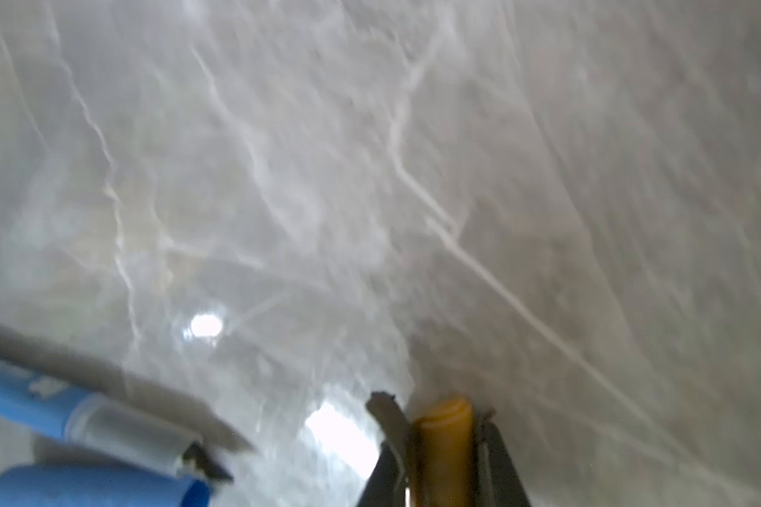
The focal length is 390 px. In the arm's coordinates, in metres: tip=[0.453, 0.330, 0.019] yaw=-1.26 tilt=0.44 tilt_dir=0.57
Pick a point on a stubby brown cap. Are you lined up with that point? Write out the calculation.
Stubby brown cap: pixel (445, 458)
Where the gripper would land: (433, 448)
Offset right in the image ≈ 0.003 m
Offset up in the image ≈ 0.000 m
Image right, in the arm's axes = (cos(yaw), sin(yaw)) = (cos(-1.26), sin(-1.26)) = (0.306, -0.952)
Image up, in the arm's axes = (-sin(yaw), cos(yaw)) = (0.952, 0.306)
Move = offset right * image right + offset up * image up = 0.003 * (0.306, -0.952) + 0.000 * (0.952, 0.306) = (0.001, -0.003) m
Goal = tip + move = (0.453, 0.330) + (0.001, -0.003) = (0.454, 0.327) m
Length of the move = sqrt(0.001^2 + (-0.003)^2) = 0.003 m
Lined up (within 0.02 m)? 0.003 < 0.02, so yes
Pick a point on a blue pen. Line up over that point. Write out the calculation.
Blue pen: pixel (4, 385)
Where the gripper would land: (433, 448)
Offset right in the image ≈ -0.115 m
Offset up in the image ≈ 0.011 m
Image right, in the arm's axes = (cos(yaw), sin(yaw)) = (cos(-1.26), sin(-1.26)) = (0.306, -0.952)
Image up, in the arm's axes = (-sin(yaw), cos(yaw)) = (0.952, 0.306)
Move = offset right * image right + offset up * image up = -0.115 * (0.306, -0.952) + 0.011 * (0.952, 0.306) = (-0.025, 0.113) m
Goal = tip + move = (0.453, 0.330) + (-0.025, 0.113) = (0.428, 0.443) m
Length of the move = sqrt((-0.025)^2 + 0.113^2) = 0.116 m
Lined up before the move (within 0.02 m)? 0.116 >= 0.02, so no
